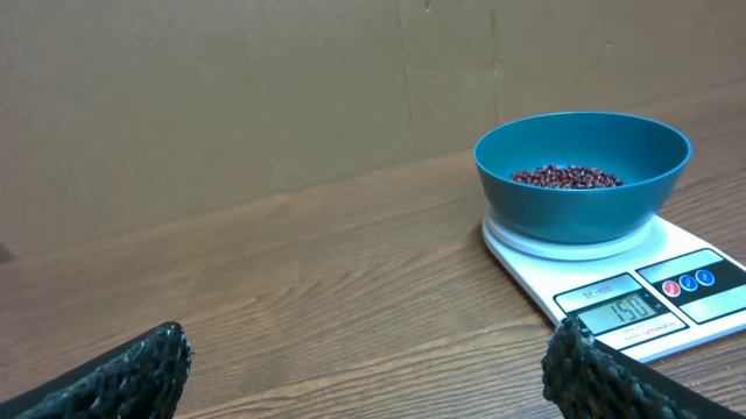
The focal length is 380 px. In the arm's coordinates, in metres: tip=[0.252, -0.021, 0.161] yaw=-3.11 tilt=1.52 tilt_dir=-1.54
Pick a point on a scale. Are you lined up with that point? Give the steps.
Scale: at (653, 292)
Where the gripper would land if lowered straight down: below the picture
Error right in the picture ≈ 0.187 m
Error up in the picture ≈ 0.148 m
Picture right, in the arm's axes = (cos(yaw), sin(yaw)) = (cos(-3.11), sin(-3.11)) = (-1.000, -0.032)
Picture up, in the arm's axes = (-sin(yaw), cos(yaw)) = (0.032, -1.000)
Move = error right · picture right + error up · picture up = 0.187 · (-1.000, -0.032) + 0.148 · (0.032, -1.000) = (-0.182, -0.154) m
New position = tip + move = (0.252, -0.021) + (-0.182, -0.154) = (0.070, -0.175) m
Distance to move = √((-0.182)² + (-0.154)²) = 0.238 m
Lined up (within 0.02 m)? 0.238 ≥ 0.02, so no
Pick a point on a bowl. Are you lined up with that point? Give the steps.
Bowl: at (582, 175)
Where the gripper would land if lowered straight down: below the picture
Error right in the picture ≈ 0.194 m
Error up in the picture ≈ 0.282 m
Picture right, in the arm's axes = (cos(yaw), sin(yaw)) = (cos(-3.11), sin(-3.11)) = (-1.000, -0.032)
Picture up, in the arm's axes = (-sin(yaw), cos(yaw)) = (0.032, -1.000)
Move = error right · picture right + error up · picture up = 0.194 · (-1.000, -0.032) + 0.282 · (0.032, -1.000) = (-0.185, -0.288) m
New position = tip + move = (0.252, -0.021) + (-0.185, -0.288) = (0.067, -0.309) m
Distance to move = √((-0.185)² + (-0.288)²) = 0.342 m
Lined up (within 0.02 m)? 0.342 ≥ 0.02, so no
